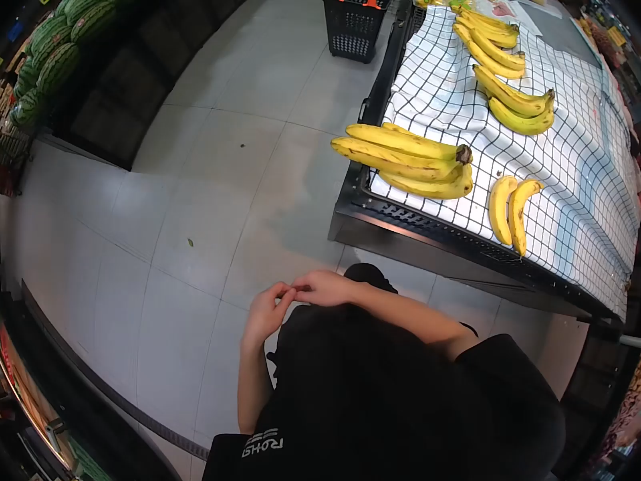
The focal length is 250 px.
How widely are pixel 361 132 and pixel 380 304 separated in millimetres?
309

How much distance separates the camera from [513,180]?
1.444 feet

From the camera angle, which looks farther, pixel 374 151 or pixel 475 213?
pixel 475 213

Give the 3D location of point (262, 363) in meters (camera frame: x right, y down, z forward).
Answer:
(-0.105, 0.223, 0.397)

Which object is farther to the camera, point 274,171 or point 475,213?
point 274,171

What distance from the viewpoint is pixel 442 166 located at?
1.250 ft

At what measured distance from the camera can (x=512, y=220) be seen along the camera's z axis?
1.442ft

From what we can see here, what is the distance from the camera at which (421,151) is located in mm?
409

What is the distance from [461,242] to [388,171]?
0.276 meters

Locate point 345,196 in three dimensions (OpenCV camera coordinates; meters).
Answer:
(0.058, -0.105, 0.574)

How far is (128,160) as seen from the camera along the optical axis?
1.403 m

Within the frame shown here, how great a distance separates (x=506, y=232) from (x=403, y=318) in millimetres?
331

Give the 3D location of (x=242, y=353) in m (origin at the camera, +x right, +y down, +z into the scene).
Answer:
(-0.138, 0.197, 0.386)

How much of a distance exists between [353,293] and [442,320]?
157 millimetres

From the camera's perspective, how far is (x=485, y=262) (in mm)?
568

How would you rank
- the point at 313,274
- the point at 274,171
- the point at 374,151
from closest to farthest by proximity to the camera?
the point at 374,151 → the point at 313,274 → the point at 274,171

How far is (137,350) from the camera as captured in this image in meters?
1.289

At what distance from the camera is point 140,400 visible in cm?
124.0

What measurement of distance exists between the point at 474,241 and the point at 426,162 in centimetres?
28.0

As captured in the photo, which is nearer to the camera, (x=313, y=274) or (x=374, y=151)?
(x=374, y=151)

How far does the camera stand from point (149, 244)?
4.545 ft

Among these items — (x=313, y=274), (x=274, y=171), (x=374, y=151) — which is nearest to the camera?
(x=374, y=151)

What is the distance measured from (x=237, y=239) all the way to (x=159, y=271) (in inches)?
24.38
